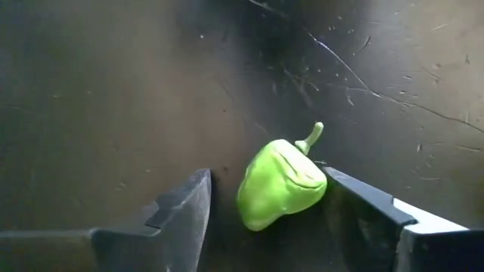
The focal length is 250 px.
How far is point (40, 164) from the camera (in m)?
0.117
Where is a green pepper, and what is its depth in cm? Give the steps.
Location: (280, 183)
Edge pixels: (268, 142), (300, 211)
Apparent span = √((300 - 268)² + (211 - 142)²) = 76 px
Actual span ≈ 2.9 cm
Depth = focal length · actual span / apparent span = 250 · 2.9 / 76 = 9.5 cm
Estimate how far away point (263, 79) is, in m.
0.121
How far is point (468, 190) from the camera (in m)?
0.107
